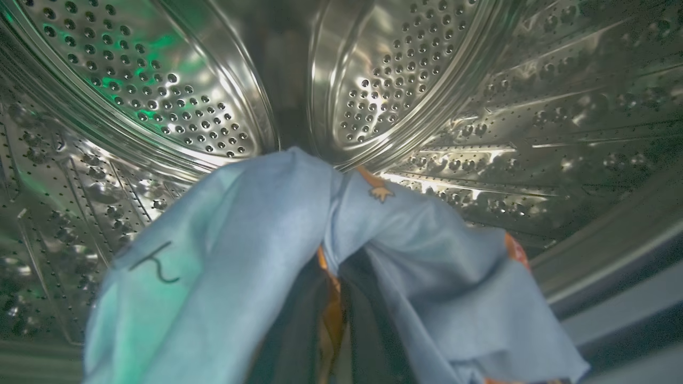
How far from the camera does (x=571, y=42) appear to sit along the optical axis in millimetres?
203

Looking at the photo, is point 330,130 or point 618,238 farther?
point 330,130

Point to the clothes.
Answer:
(250, 240)

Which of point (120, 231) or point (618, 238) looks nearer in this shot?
point (618, 238)

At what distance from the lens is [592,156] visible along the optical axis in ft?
0.621

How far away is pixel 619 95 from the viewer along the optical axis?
0.175 meters

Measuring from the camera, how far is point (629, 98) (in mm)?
168

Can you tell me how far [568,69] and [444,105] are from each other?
0.417 feet

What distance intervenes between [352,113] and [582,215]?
24.4 cm

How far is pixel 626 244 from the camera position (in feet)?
0.328

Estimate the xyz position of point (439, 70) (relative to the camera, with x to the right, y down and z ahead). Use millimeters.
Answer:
(115, -134, 299)

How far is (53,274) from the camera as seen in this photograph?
183mm

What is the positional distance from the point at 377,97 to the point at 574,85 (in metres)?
0.188

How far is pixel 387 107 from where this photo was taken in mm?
329

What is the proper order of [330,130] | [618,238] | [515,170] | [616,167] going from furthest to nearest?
[330,130], [515,170], [616,167], [618,238]

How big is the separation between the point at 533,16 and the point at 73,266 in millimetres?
447

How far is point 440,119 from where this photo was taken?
1.062 feet

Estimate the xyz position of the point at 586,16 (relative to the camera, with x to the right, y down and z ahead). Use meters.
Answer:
(0.192, -0.132, 0.189)
